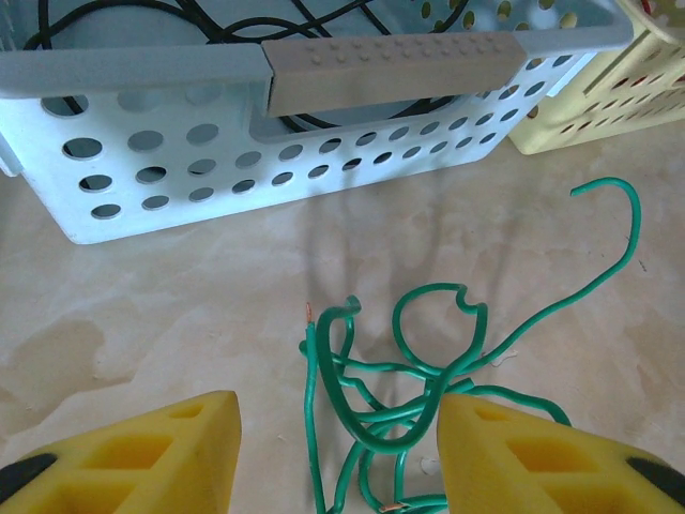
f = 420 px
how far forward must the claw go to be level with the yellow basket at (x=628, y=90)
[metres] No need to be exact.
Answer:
0.15
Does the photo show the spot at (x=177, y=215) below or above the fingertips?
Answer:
above
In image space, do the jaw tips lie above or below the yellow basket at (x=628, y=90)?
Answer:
below
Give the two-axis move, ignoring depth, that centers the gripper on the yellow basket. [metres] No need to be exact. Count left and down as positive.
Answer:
(-0.14, -0.06)
